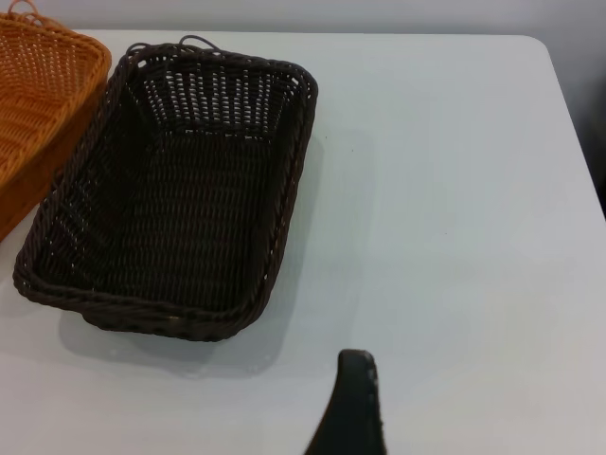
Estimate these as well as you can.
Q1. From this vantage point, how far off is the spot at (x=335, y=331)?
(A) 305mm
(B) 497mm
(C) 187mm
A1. (B)

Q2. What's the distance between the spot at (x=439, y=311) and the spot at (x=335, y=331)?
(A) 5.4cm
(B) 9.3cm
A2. (B)

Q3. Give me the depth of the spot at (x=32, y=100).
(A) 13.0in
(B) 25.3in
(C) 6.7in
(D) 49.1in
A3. (B)

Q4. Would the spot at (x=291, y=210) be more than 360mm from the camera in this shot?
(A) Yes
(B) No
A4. (A)

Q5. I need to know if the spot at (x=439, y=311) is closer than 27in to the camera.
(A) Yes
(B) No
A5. (A)

